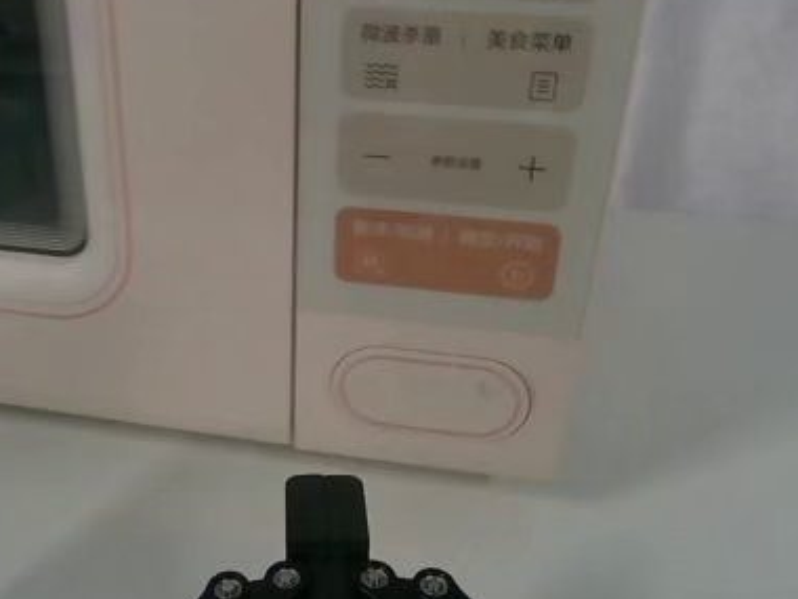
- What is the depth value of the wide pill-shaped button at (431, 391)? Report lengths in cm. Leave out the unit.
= 24.1
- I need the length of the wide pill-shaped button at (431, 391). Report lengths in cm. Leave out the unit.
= 5.7
